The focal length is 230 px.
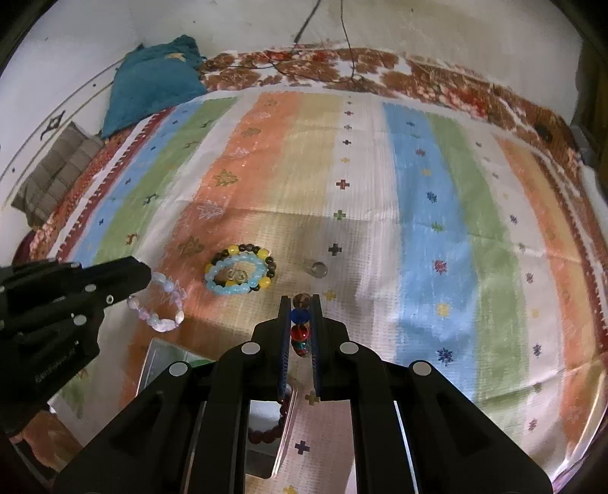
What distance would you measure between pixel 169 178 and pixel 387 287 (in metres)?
0.412

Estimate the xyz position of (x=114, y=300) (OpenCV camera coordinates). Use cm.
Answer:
(-10.4, 2.8, 9.5)

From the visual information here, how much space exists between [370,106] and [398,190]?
0.289 m

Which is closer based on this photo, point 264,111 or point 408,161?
point 408,161

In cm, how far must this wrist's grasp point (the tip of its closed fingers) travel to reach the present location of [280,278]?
14.5

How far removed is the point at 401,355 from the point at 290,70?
78.9 cm

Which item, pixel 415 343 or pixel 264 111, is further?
pixel 264 111

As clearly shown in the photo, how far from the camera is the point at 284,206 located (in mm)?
327

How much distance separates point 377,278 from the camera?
0.262 meters

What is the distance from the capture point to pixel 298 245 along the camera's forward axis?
11.53 inches

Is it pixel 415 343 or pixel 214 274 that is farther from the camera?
pixel 214 274

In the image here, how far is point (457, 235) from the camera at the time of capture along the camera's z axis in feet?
0.931

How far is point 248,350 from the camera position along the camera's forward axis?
0.250 ft

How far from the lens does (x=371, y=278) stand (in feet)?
0.861

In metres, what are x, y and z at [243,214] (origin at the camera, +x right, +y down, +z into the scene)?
(-0.085, -0.048, 0.324)

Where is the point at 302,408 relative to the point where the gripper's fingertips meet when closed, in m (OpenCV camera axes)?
(-0.002, 0.123, 0.064)

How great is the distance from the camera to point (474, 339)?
21.1 centimetres

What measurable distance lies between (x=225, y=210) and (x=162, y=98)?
1.911 ft

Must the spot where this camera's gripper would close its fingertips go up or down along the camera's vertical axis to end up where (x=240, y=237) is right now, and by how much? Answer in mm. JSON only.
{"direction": "up", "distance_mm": 51}

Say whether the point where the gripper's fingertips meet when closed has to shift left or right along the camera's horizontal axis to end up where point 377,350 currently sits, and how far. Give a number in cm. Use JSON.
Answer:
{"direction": "right", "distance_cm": 7.6}

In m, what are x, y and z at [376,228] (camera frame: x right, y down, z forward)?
(0.096, -0.026, 0.296)

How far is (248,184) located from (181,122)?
0.370 metres

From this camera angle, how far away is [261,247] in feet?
0.971

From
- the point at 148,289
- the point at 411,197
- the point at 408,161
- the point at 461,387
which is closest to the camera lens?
the point at 461,387

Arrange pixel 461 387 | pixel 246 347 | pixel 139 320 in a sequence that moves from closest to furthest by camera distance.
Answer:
pixel 246 347 < pixel 461 387 < pixel 139 320

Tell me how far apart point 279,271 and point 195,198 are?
19.3cm

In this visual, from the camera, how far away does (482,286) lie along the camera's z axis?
0.798 ft
